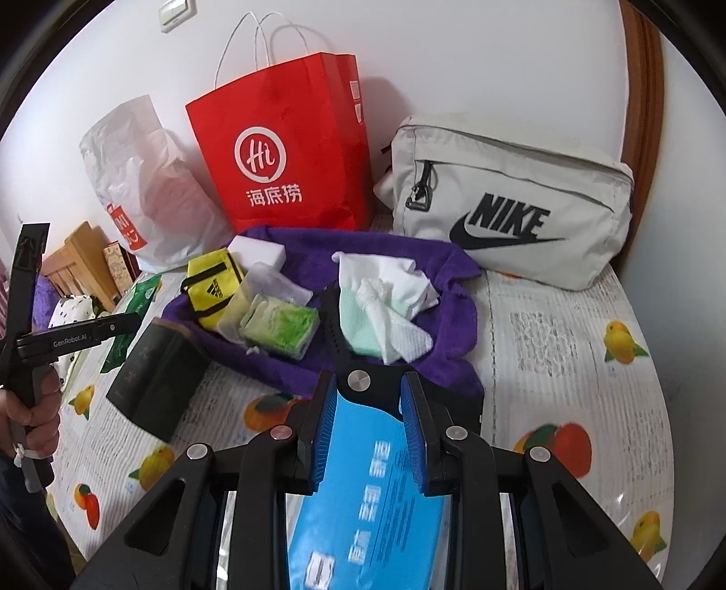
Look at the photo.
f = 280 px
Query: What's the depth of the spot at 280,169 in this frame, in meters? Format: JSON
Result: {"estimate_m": 0.325}
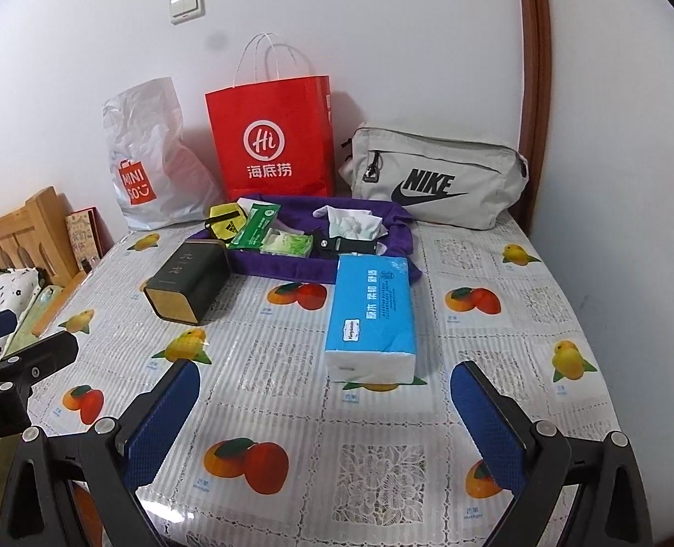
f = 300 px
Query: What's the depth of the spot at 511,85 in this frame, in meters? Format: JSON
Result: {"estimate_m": 0.539}
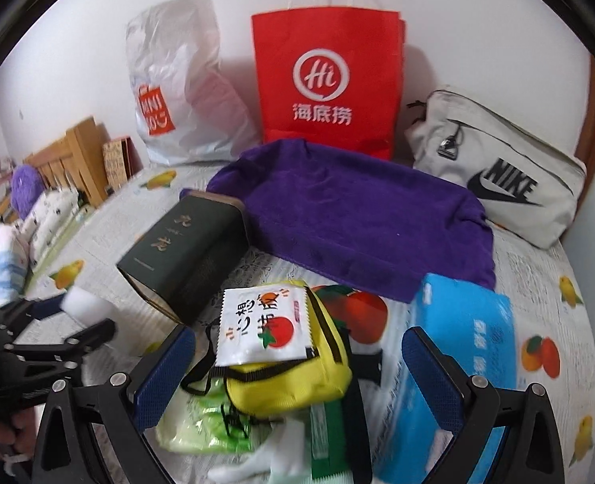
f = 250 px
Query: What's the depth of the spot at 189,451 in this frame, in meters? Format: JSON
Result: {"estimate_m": 0.104}
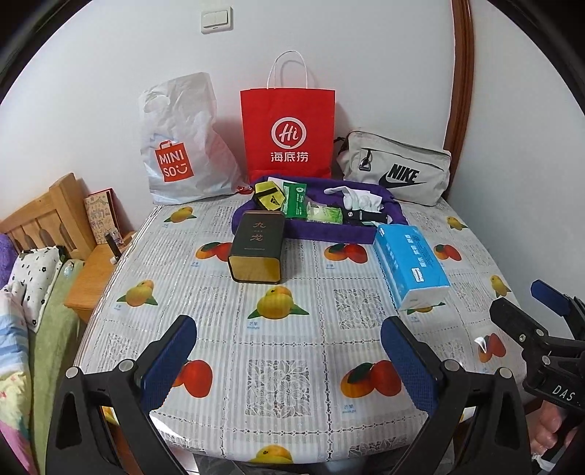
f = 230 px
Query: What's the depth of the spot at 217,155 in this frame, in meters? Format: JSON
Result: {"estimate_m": 0.481}
